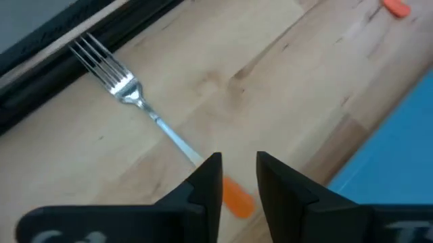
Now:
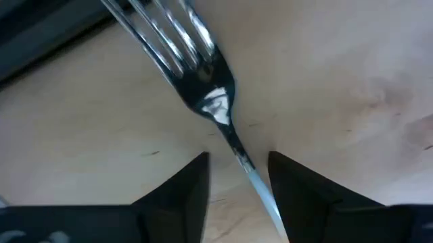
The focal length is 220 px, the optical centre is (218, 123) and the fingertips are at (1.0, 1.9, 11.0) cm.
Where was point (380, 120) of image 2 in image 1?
[211, 86]
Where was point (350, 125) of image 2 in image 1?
[198, 92]
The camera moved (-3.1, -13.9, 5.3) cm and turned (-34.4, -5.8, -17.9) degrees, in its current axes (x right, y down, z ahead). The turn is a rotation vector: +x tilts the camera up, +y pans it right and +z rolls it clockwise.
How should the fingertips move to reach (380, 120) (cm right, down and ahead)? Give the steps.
In image 1: (211, 86)
Lens distortion: small
Without the rotation = (211, 86) rotated by (34.4, 5.8, 17.9) degrees = (278, -83)
Disparity in y = -83 - 120 = -203 px
Pixels from centre = -83 - 123 = -206 px
Depth = (focal length * move down - pixels from centre * move ahead) / disparity = (220 * (-13.9) - (-206) * 5.3) / (-203) = (-3058 - (-1091.8)) / (-203) = -1966.2 / (-203) = 9.7 cm
Right of the camera = (x - centre x) * depth / focal length = (380 - 218) * 9.7 / 220 = 7.1 cm
Down from the camera = (y - centre y) * depth / focal length = (120 - 123) * 9.7 / 220 = -0.1 cm
From the fingertips = (right, down, depth) - fingertips = (7.1, -0.1, 9.7) - (1.0, 1.9, 11.0) = (6.1, -2.0, -1.3) cm
Would closing now pinch that exact spot? no
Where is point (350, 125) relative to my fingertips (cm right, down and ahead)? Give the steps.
In image 1: (198, 92)
Lens distortion: small
Without the rotation = (198, 92) rotated by (34.4, 5.8, 17.9) degrees = (258, -78)
Disparity in y = -78 - 125 = -203 px
Pixels from centre = -78 - 123 = -201 px
Depth = (focal length * move down - pixels from centre * move ahead) / disparity = (220 * (-13.9) - (-201) * 5.3) / (-203) = (-3058 - (-1065.3)) / (-203) = -1992.7 / (-203) = 9.8 cm
Right of the camera = (x - centre x) * depth / focal length = (350 - 218) * 9.8 / 220 = 5.9 cm
Down from the camera = (y - centre y) * depth / focal length = (125 - 123) * 9.8 / 220 = 0.1 cm
From the fingertips = (right, down, depth) - fingertips = (5.9, 0.1, 9.8) - (1.0, 1.9, 11.0) = (4.9, -1.8, -1.2) cm
Would closing now pinch that exact spot? no
